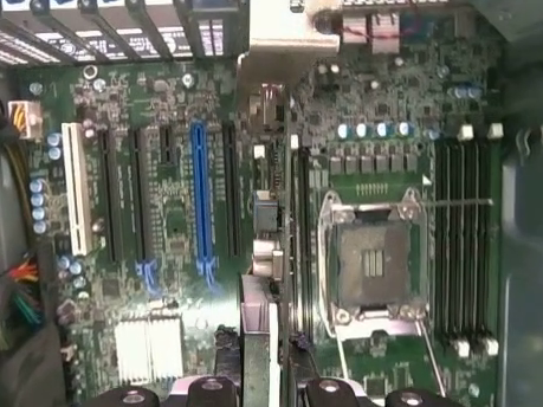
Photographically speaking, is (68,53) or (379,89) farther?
(379,89)

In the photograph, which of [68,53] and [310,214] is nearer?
[68,53]

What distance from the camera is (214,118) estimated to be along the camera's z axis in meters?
0.310

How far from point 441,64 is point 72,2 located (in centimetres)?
23.7

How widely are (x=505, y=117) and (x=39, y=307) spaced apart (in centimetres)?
33.1

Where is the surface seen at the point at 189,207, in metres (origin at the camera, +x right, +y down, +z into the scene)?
(-0.056, 0.003, 0.314)

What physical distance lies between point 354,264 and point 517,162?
0.126 m

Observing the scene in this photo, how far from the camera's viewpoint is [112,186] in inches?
12.07

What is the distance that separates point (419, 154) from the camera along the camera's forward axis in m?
0.326

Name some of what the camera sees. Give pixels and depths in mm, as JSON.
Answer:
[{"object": "gpu", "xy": [259, 329], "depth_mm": 137}, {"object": "green board", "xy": [173, 200], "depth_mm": 313}]

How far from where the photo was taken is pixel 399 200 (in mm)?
328

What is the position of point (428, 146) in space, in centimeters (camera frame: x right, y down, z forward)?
(10.7, -3.9, 32.6)

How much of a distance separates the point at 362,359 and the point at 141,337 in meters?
0.158

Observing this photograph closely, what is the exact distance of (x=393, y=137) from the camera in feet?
1.057

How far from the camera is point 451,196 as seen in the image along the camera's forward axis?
1.081ft

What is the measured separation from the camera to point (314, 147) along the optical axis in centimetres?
31.7

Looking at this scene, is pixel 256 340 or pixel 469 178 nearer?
pixel 256 340

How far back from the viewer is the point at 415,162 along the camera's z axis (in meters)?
0.319
